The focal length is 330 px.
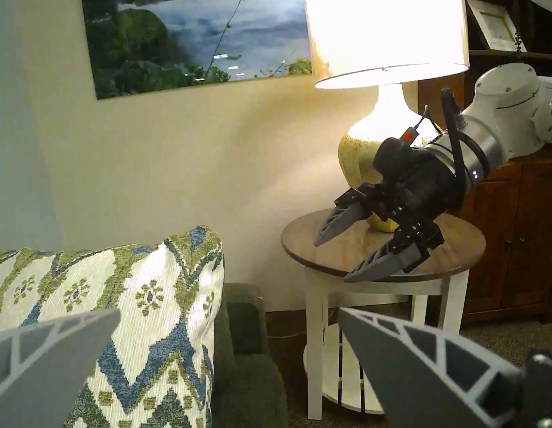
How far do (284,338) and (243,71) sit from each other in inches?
47.83

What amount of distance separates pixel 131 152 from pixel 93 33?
21.64 inches

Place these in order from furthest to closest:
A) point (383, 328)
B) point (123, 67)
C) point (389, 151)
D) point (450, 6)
point (123, 67)
point (450, 6)
point (389, 151)
point (383, 328)

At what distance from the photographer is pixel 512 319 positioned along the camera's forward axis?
149.5 centimetres

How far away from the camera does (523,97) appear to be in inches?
14.18

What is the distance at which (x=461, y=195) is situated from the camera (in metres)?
0.38

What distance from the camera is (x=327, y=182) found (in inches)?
60.94

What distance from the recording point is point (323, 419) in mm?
1091

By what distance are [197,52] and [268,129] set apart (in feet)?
1.47

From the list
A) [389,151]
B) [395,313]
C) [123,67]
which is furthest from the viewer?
[395,313]

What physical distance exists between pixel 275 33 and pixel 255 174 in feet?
1.98

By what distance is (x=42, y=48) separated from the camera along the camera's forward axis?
4.214 ft

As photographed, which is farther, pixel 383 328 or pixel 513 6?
pixel 513 6

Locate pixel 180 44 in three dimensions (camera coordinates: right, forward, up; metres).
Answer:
(-0.389, 1.339, 0.727)

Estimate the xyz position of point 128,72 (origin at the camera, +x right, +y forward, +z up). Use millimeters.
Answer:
(-635, 1357, 632)

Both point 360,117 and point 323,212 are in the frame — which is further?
point 360,117

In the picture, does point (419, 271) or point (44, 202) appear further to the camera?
point (44, 202)

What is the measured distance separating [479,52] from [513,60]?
16.9 centimetres

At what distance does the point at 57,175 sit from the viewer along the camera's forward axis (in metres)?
1.46

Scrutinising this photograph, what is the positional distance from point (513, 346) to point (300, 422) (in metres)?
0.97

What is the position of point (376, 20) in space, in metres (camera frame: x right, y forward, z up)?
(0.237, 0.748, 0.441)

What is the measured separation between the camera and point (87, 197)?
1.50 m

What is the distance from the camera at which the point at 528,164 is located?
4.029 ft
